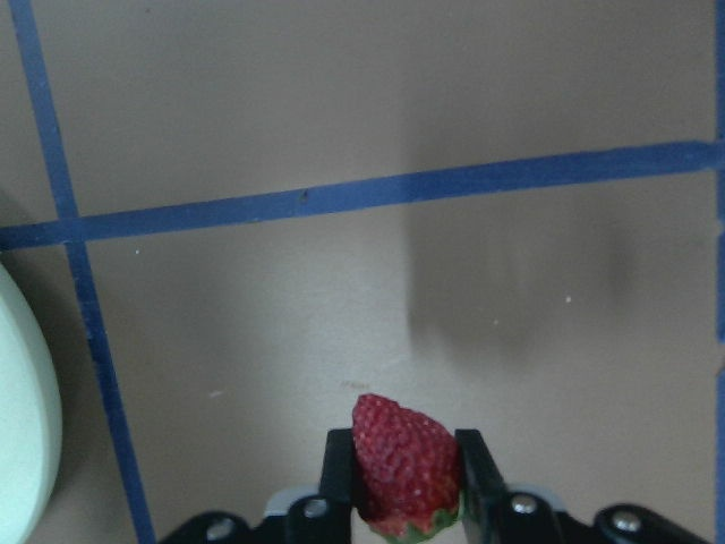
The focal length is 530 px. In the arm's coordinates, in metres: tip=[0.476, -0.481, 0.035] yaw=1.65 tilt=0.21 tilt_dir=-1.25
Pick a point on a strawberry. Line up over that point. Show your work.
Strawberry: pixel (406, 452)
Spot straight below the gripper: (403, 463)
Gap right in the picture: about 0.004 m
Gap up in the picture: about 0.015 m
Picture right, in the arm's axes = (cos(yaw), sin(yaw)) = (cos(1.65), sin(1.65)) = (-0.079, 0.997)
Picture up, in the arm's axes = (-sin(yaw), cos(yaw)) = (-0.997, -0.079)
Move = gap right * picture right + gap up * picture up = 0.004 * (-0.079, 0.997) + 0.015 * (-0.997, -0.079) = (-0.015, 0.003) m
Target = tip + move = (0.476, -0.481) + (-0.015, 0.003) = (0.461, -0.478) m
Length of the move = sqrt((-0.015)^2 + 0.003^2) = 0.015 m
Lined up before the move (within 0.02 m)? 0.015 < 0.02, so yes
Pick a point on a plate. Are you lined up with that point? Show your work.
Plate: pixel (28, 385)
Spot straight below the gripper: (403, 463)
Gap right in the picture: about -0.160 m
Gap up in the picture: about 0.007 m
Picture right, in the arm's axes = (cos(yaw), sin(yaw)) = (cos(1.65), sin(1.65)) = (-0.079, 0.997)
Picture up, in the arm's axes = (-sin(yaw), cos(yaw)) = (-0.997, -0.079)
Move = gap right * picture right + gap up * picture up = -0.160 * (-0.079, 0.997) + 0.007 * (-0.997, -0.079) = (0.006, -0.160) m
Target = tip + move = (0.476, -0.481) + (0.006, -0.160) = (0.482, -0.641) m
Length of the move = sqrt(0.006^2 + (-0.160)^2) = 0.160 m
Lined up (within 0.02 m)? 0.160 >= 0.02, so no
